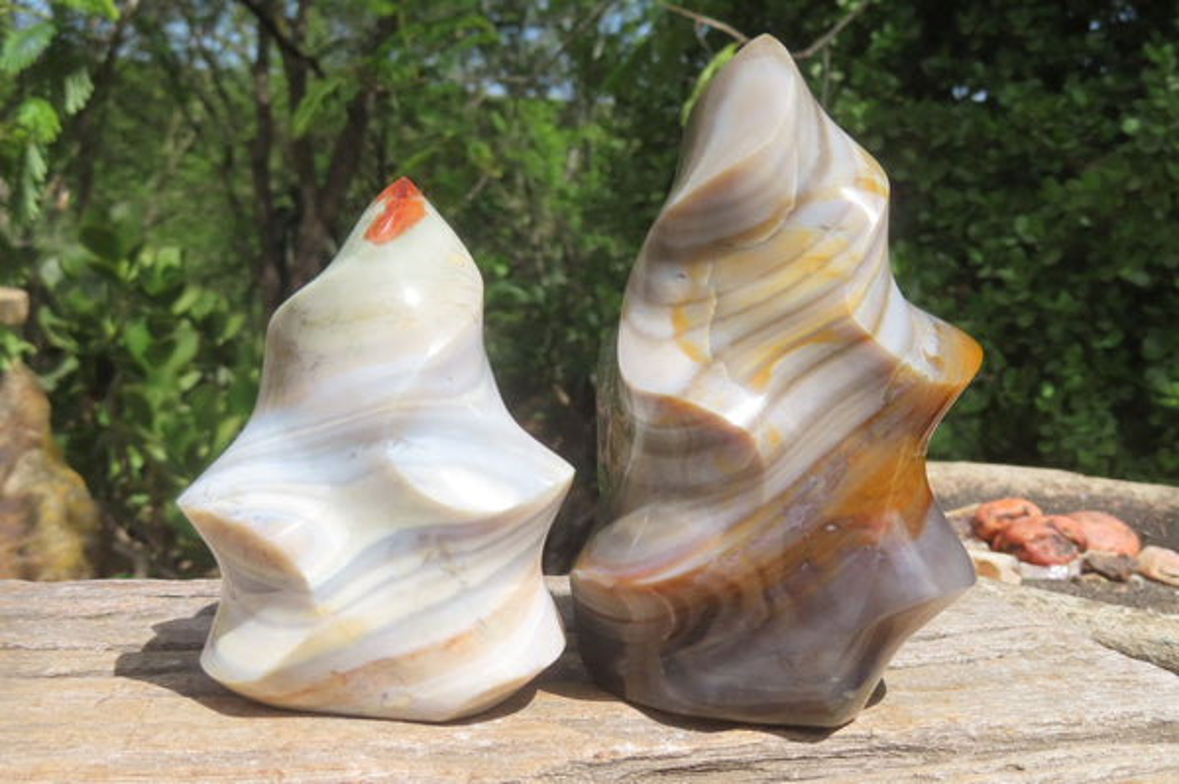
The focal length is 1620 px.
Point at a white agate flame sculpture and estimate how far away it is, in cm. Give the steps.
Position in the image: (767, 431)
Edge pixels: (755, 720), (785, 54)
Size in the image = √((785 - 755)² + (720 - 54)²) = 667 px
True size ≈ 15.3 cm
Depth = focal length · true size / size in the image = 1620 · 15.3 / 667 = 37.2 cm
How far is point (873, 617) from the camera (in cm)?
37.2
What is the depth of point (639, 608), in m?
0.378
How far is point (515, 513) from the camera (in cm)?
37.2
